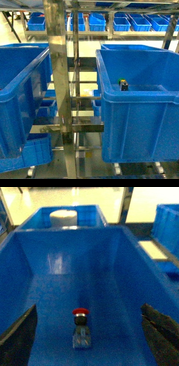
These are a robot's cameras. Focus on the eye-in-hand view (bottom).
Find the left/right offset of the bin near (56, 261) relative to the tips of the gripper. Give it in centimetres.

7 cm left to line up with the bin near (56, 261).

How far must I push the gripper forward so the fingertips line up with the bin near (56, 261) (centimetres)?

Something like 42 cm.

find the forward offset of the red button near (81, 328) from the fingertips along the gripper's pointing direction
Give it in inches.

7 in ahead.

